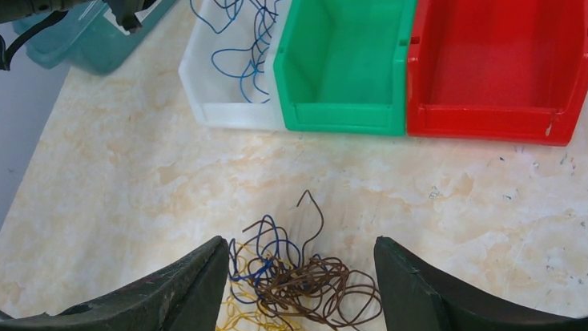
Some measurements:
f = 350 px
The shallow white plastic bin seen at (220, 92) lies roughly 0.314 meters from the fingertips.
Relative to the gripper, the red plastic bin seen at (503, 54) is on the right.
To be level with the red plastic bin seen at (503, 54), the gripper must still advance 0.224 meters.
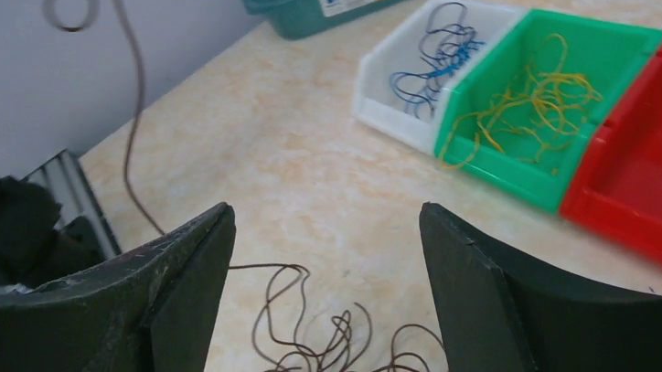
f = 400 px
The green plastic bin seen at (612, 47) lies roughly 0.352 meters from the fingertips.
Relative to the gripper, the red plastic bin seen at (647, 191) is on the right.
To be level with the shallow white plastic bin seen at (383, 111), the gripper must still advance 0.234 meters.
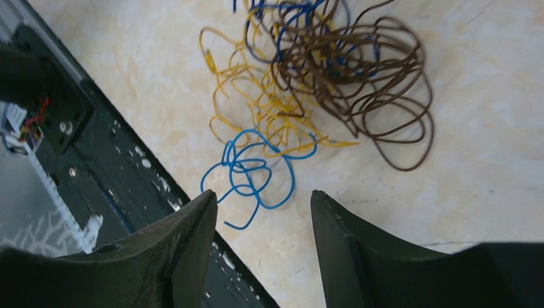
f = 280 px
The brown coil lies roughly 0.104 meters from the fingertips.
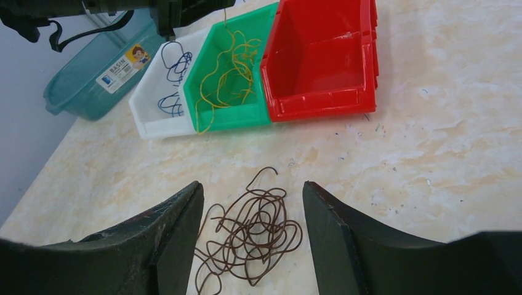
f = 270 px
The shallow white plastic bin seen at (164, 122) lies roughly 0.308 meters from the fingertips.
